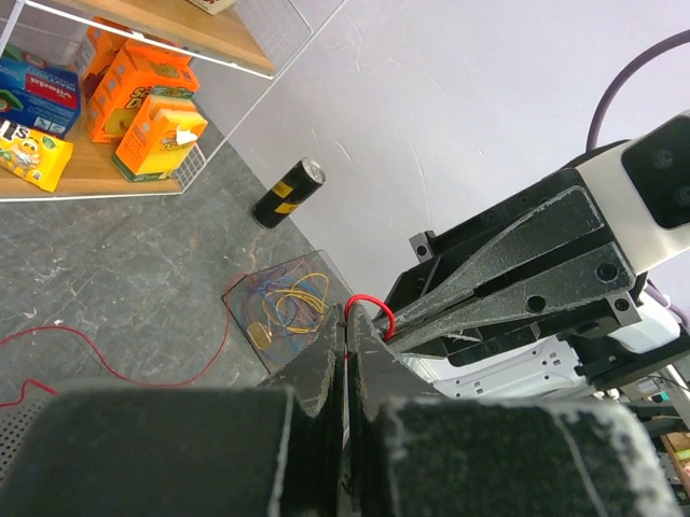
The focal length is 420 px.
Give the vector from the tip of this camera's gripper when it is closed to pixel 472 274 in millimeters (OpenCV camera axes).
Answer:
(56, -13, 39)

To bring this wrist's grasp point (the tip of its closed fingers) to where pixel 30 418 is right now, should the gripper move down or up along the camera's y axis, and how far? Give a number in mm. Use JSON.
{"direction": "down", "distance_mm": 121}

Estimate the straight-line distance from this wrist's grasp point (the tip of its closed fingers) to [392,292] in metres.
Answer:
0.08

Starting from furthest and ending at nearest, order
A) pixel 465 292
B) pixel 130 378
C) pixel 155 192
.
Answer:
pixel 155 192, pixel 130 378, pixel 465 292

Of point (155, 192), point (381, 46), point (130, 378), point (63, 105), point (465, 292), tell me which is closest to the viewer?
point (465, 292)

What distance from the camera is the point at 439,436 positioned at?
0.104 ft

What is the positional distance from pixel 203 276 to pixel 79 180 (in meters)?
0.20

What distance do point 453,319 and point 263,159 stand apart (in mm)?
784

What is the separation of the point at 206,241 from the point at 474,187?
1.595ft

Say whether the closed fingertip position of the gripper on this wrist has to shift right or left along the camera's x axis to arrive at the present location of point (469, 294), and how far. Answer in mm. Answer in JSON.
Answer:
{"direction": "right", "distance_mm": 55}

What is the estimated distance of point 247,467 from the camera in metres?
0.03

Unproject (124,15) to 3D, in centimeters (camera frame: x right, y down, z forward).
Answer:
(-19.8, -21.3, 36.4)

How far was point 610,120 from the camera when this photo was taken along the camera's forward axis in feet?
2.25

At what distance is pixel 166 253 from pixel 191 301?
76 millimetres

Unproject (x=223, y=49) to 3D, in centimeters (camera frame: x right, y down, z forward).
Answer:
(-14.5, -23.8, 47.4)

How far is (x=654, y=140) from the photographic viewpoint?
0.18 m

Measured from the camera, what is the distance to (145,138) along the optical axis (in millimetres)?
551

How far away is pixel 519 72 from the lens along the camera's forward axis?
70.4 centimetres

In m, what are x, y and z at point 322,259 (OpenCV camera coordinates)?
(-0.060, -0.001, 0.875)

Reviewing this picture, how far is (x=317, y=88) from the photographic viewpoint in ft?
2.67

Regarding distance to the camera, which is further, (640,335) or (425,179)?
(425,179)

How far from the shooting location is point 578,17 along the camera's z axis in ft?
2.15

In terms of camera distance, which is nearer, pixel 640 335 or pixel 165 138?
pixel 640 335

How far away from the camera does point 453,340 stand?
0.744ft

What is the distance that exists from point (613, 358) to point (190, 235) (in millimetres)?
595

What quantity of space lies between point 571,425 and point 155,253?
0.61 meters

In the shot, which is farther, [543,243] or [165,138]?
[165,138]
